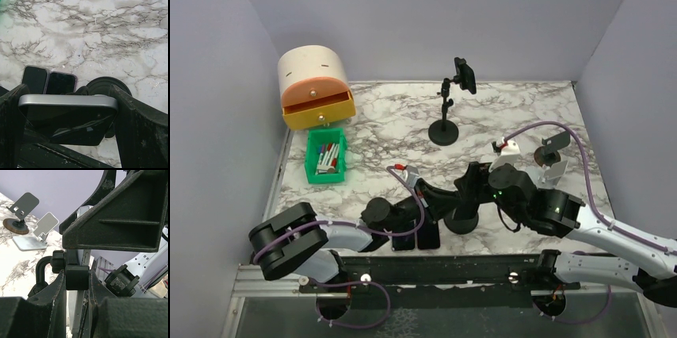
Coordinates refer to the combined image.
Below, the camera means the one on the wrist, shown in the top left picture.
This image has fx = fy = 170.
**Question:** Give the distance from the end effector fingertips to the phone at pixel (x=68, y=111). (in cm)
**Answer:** approx. 3.9 centimetres

